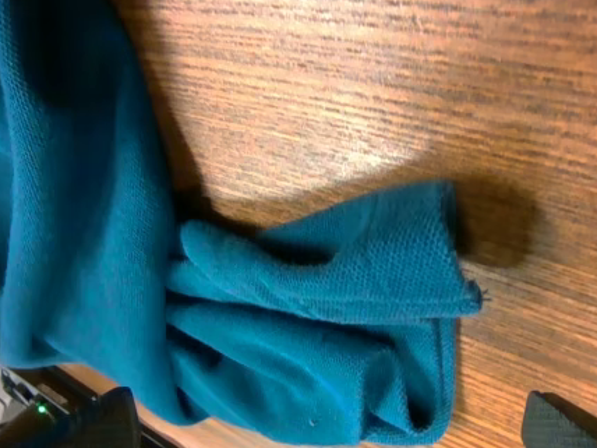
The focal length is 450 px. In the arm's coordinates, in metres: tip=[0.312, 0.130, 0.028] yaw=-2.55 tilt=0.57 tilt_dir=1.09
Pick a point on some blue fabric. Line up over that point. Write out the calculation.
Blue fabric: pixel (278, 331)
Going straight down, the gripper lands at: (388, 332)
Gap right in the picture ≈ -0.038 m
Gap up in the picture ≈ -0.026 m
Picture right, in the arm's axes = (cos(yaw), sin(yaw)) = (cos(-2.55), sin(-2.55)) = (-0.830, -0.558)
Picture up, in the arm's axes = (-sin(yaw), cos(yaw)) = (0.558, -0.830)
Move = gap right × picture right + gap up × picture up = -0.038 × (-0.830, -0.558) + (-0.026) × (0.558, -0.830) = (0.017, 0.043) m
Goal = tip + move = (0.312, 0.130) + (0.017, 0.043) = (0.329, 0.173) m
Distance to move = √(0.017² + 0.043²) = 0.046 m
Lined up already (within 0.02 m)? 0.046 ≥ 0.02, so no
